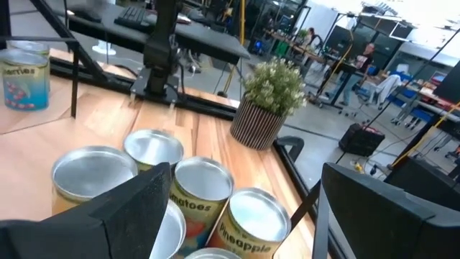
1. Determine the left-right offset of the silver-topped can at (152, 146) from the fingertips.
Close to 9.8 cm to the left.
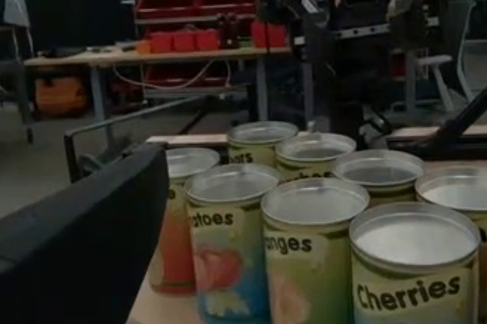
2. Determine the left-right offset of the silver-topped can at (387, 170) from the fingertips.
Close to 4.7 cm to the right.
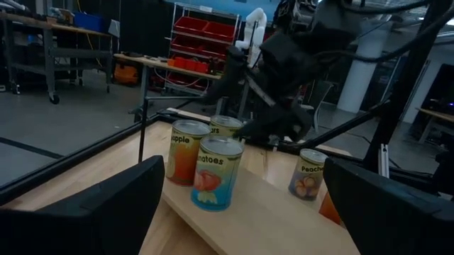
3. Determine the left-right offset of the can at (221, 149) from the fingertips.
Close to 2.1 cm to the left.
